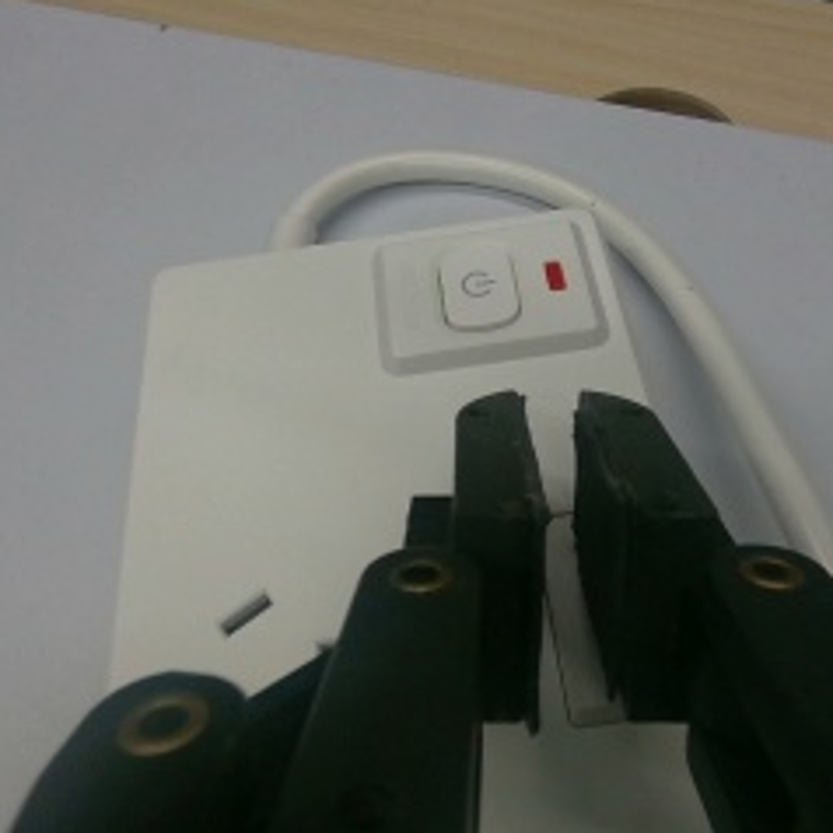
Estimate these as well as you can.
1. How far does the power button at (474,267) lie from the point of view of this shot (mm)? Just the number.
135
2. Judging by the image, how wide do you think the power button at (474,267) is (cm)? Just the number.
1.3
